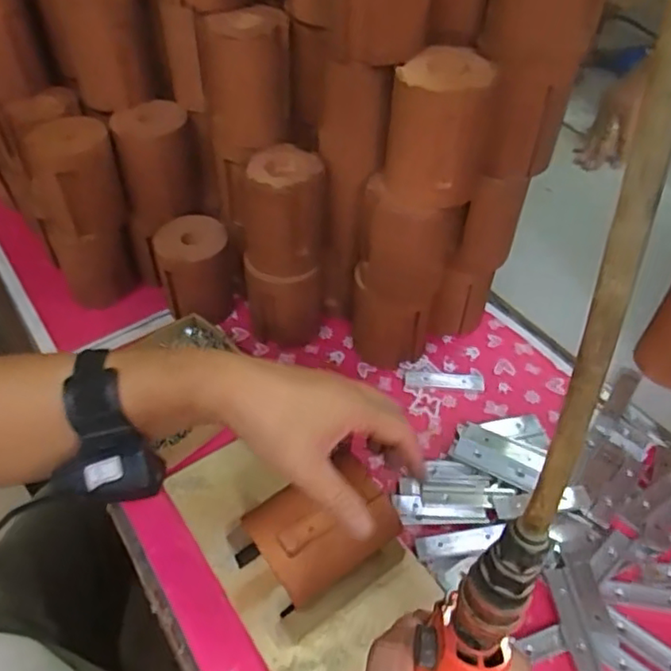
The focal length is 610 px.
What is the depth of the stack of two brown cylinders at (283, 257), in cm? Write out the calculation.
Endpoints: (283, 144), (283, 347)
Real size ≈ 20.7 cm
Apparent size = 347 - 144 = 203 px
Depth = focal length * real size / apparent size = 610 * 20.7 / 203 = 62.2 cm
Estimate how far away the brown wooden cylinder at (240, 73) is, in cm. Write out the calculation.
Endpoints: (242, 8), (249, 157)
Real size ≈ 14.0 cm
Apparent size = sqrt((249 - 242)^2 + (157 - 8)^2) = 149 px
Depth = focal length * real size / apparent size = 610 * 14.0 / 149 = 57.3 cm
